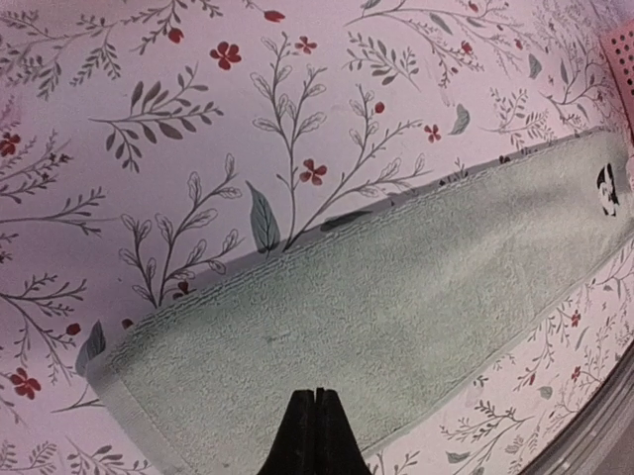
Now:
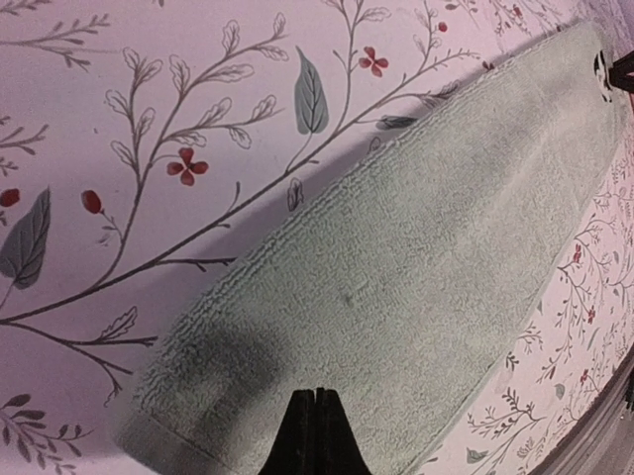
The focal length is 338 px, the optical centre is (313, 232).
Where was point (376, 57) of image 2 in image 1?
[315, 167]
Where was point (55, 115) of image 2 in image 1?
[89, 271]
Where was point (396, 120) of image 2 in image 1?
[339, 218]
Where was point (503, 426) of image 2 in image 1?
[482, 430]
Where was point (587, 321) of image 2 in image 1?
[571, 325]
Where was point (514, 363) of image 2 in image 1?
[483, 381]
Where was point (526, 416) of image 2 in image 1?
[507, 419]
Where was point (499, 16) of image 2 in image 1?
[444, 64]
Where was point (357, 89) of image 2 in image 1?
[300, 203]
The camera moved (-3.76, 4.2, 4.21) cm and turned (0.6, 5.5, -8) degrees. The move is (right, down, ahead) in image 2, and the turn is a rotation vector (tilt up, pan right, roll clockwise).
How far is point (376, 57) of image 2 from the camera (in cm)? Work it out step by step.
Match in image 1: (315, 167)
Lens distortion: too large to triangulate
Estimated depth ≈ 12.9 cm
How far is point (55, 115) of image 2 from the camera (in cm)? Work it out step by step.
Match in image 1: (89, 271)
Lens distortion: too large to triangulate
Estimated depth ≈ 8.3 cm
